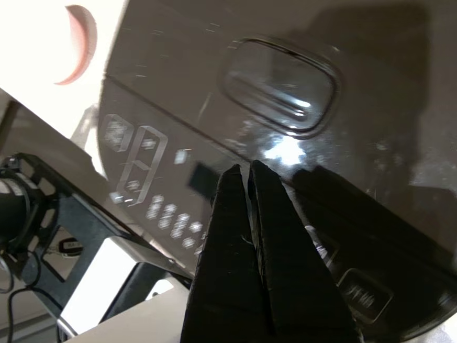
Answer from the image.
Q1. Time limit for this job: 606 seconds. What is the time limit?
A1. The time limit is 606 seconds.

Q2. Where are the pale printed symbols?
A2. They are on the shiny dark panel.

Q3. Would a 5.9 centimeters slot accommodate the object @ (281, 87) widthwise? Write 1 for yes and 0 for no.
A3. 1

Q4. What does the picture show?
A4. A dark gripper points at a shiny dark appliance-like panel with pale printed markings and a rounded rectangular part, with cables and a white block to the left.

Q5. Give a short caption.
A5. Black gripper over a glossy dark panel with pale markings.

